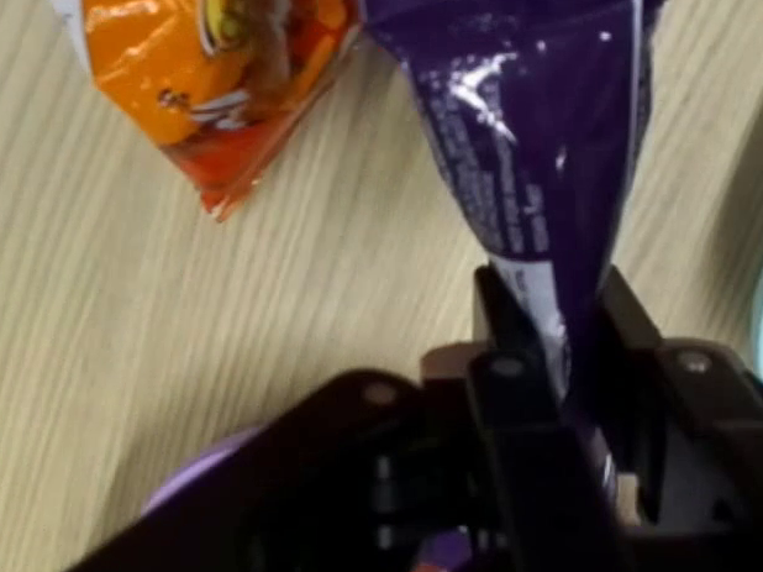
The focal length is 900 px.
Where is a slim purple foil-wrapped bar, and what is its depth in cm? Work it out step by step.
Pixel: (511, 3)
Endpoints: (435, 153), (650, 57)
Apparent size = √((650 − 435)² + (153 − 57)²) = 235 px
Physical size ≈ 3.5 cm
Distance = focal length × physical size ÷ apparent size = 900 × 3.5 ÷ 235 = 13.4 cm
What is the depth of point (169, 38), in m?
0.197
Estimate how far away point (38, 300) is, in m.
0.283
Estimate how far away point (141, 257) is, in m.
0.279
